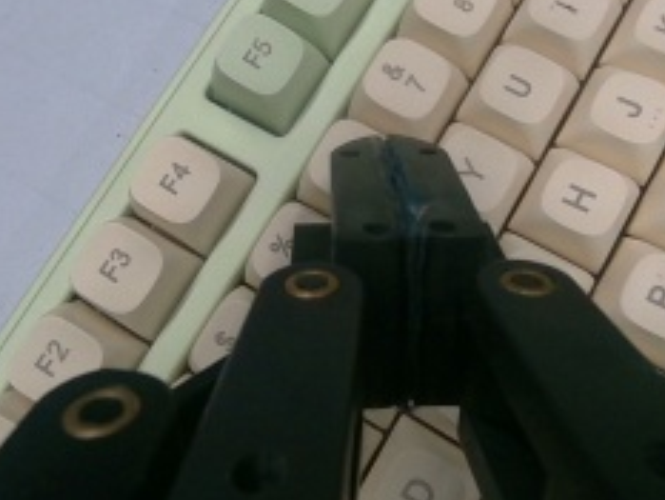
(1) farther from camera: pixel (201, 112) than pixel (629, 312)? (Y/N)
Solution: Y
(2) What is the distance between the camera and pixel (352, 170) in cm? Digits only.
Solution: 9.5
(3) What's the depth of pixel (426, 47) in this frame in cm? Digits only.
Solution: 11.4
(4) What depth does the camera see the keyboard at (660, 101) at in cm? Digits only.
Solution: 10.7
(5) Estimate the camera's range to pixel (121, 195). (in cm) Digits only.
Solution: 11.8
